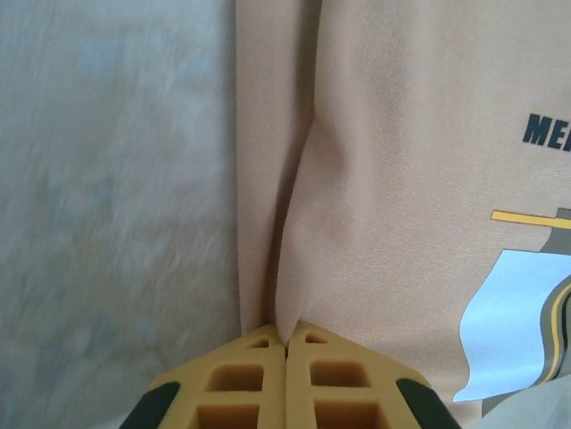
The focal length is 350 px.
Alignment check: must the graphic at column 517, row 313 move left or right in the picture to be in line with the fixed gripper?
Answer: Left
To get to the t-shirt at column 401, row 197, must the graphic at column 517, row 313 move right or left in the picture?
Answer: Left
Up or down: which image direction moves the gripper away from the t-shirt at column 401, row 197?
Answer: Down
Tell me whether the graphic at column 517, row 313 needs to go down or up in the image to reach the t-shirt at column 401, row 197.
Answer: Up
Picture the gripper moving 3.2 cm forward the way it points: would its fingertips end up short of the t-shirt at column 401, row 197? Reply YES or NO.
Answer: NO
